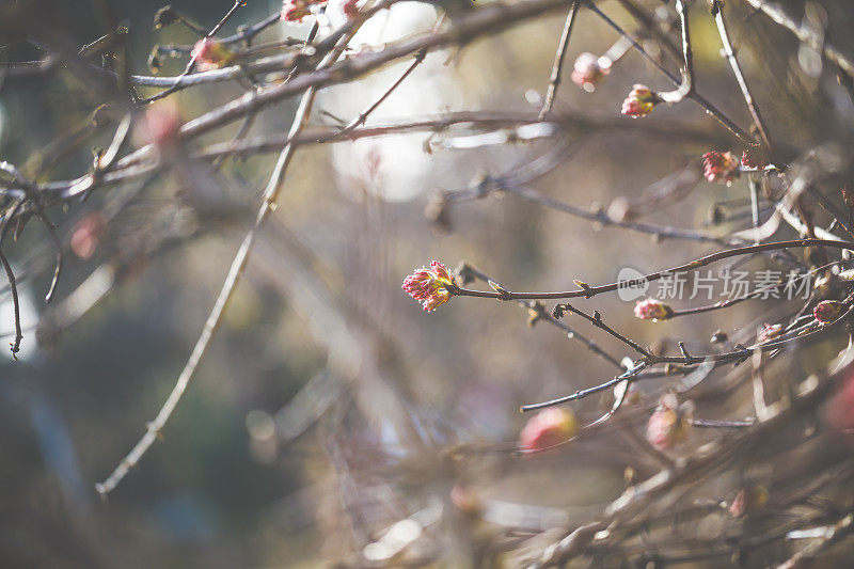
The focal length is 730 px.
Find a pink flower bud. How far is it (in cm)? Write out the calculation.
Location: (548, 429)
Edges: (519, 442), (574, 417)
Size in pixels = √((574 − 519)² + (442 − 417)²) = 60 px
Physical size ≈ 2.3 cm
Distance = focal length × physical size / size in pixels = 730 × 2.3 / 60 = 28.0 cm
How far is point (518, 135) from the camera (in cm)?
30.6
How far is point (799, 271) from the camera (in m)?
0.26
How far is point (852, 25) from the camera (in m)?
0.26
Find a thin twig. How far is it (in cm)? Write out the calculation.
Location: (223, 291)
Edges: (108, 493), (351, 32)
Size in pixels = √((351 − 108)² + (493 − 32)²) = 521 px
Physical size ≈ 18.5 cm
Distance = focal length × physical size / size in pixels = 730 × 18.5 / 521 = 25.9 cm
